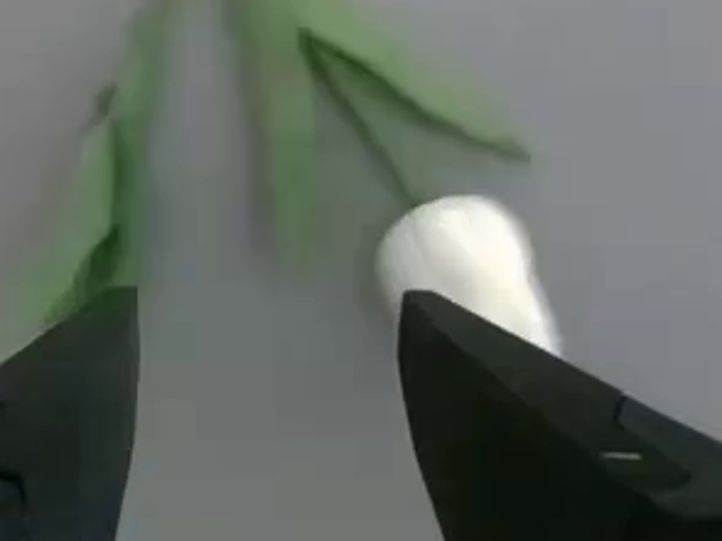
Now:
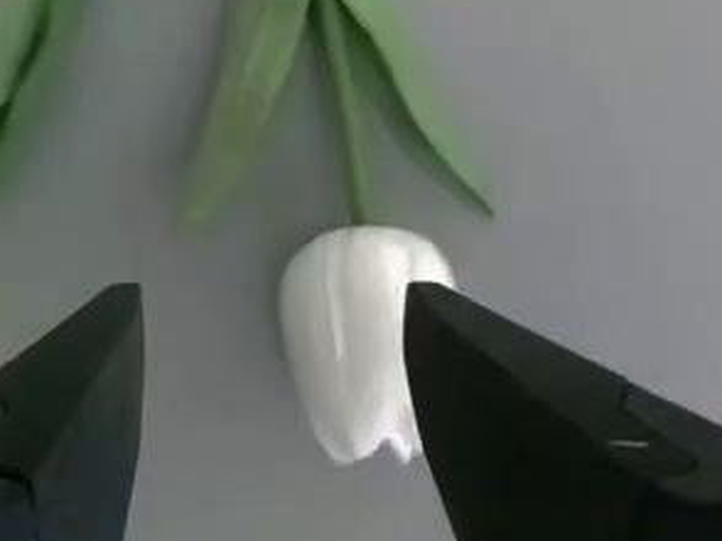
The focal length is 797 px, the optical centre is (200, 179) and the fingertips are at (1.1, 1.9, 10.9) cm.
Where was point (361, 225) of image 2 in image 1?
[418, 206]
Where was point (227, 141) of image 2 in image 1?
[287, 181]
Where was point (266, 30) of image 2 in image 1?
[278, 92]
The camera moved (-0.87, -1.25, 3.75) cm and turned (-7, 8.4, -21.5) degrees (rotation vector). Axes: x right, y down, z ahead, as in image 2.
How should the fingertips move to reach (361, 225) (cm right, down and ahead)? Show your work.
Same point in image 1: (418, 206)
Lens distortion: small
Without the rotation = (418, 206) rotated by (7, -8.4, 21.5) degrees = (292, 166)
Shift in x = 292 − 361 = -69 px
Pixels from centre = 292 − 200 = 92 px
Depth = (focal length × move right − pixels from centre × move ahead) ÷ shift = (797 × (-0.87) − 92 × 3.75) ÷ (-69) = (-693.39 − 345) ÷ (-69) = -1038.39 ÷ (-69) = 15.0 cm
Right of the camera = (x − centre x) × depth ÷ focal length = (361 − 200) × 15.0 ÷ 797 = 3.0 cm
Down from the camera = (y − centre y) × depth ÷ focal length = (225 − 179) × 15.0 ÷ 797 = 0.9 cm
From the fingertips = (right, down, depth) − fingertips = (3.0, 0.9, 15.0) − (1.1, 1.9, 10.9) = (1.9, -1.0, 4.1) cm
If I closed now, would that point be between the fingertips? no
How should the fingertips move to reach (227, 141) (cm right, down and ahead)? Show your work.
Same point in image 1: (287, 181)
Lens distortion: small
Without the rotation = (287, 181) rotated by (7, -8.4, 21.5) degrees = (184, 96)
Shift in y = 96 − 141 = -45 px
Pixels from centre = 96 − 179 = -83 px
Depth = (focal length × move down − pixels from centre × move ahead) ÷ shift = (797 × (-1.25) − (-83) × 3.75) ÷ (-45) = (-996.25 − (-311.25)) ÷ (-45) = -685 ÷ (-45) = 15.2 cm
Right of the camera = (x − centre x) × depth ÷ focal length = (227 − 200) × 15.2 ÷ 797 = 0.5 cm
Down from the camera = (y − centre y) × depth ÷ focal length = (141 − 179) × 15.2 ÷ 797 = -0.7 cm
From the fingertips = (right, down, depth) − fingertips = (0.5, -0.7, 15.2) − (1.1, 1.9, 10.9) = (-0.6, -2.6, 4.3) cm
If I closed now, would that point be between the fingertips? no
